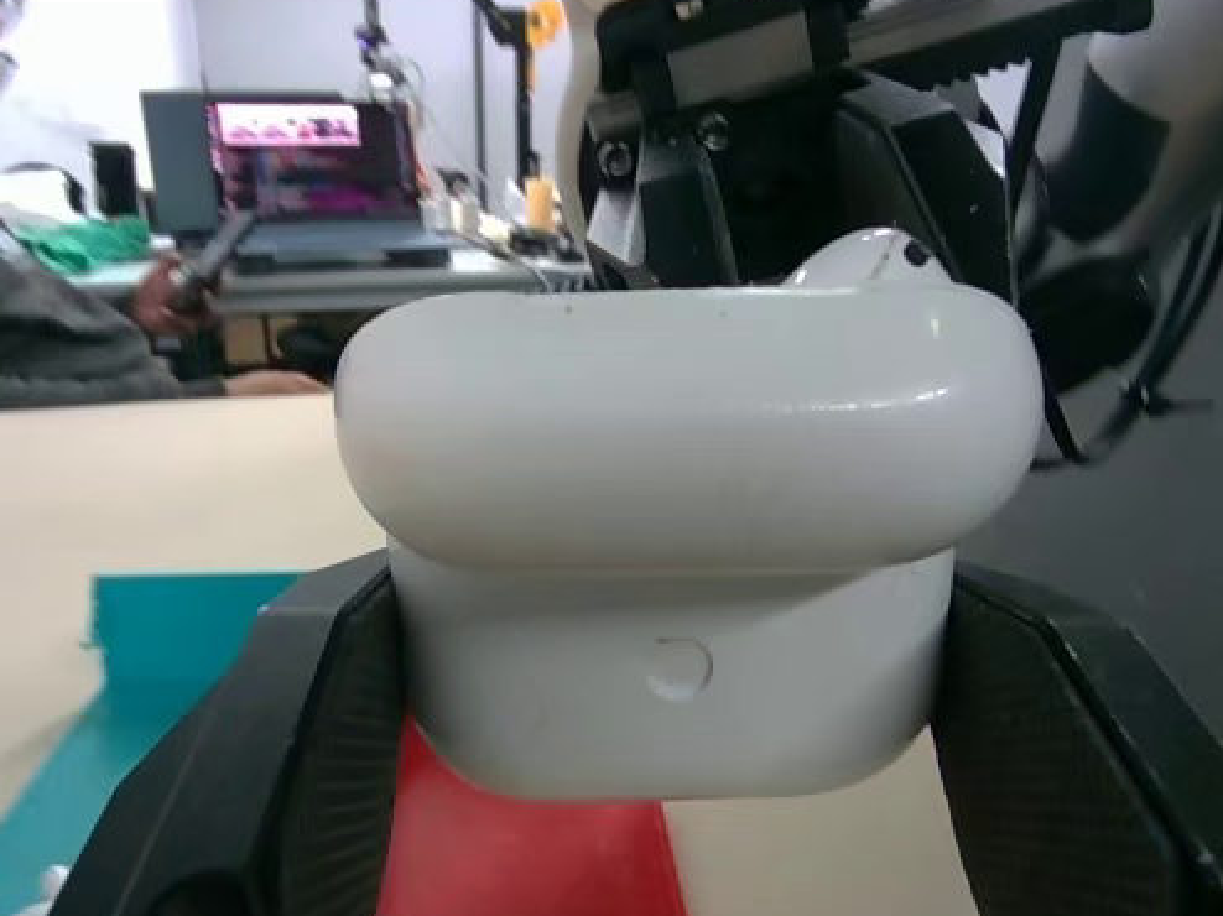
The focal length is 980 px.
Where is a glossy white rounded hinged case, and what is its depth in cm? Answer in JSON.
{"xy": [689, 531], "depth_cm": 7.4}
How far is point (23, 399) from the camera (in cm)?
87.4
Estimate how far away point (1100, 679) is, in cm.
6.9
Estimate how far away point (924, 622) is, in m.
0.087
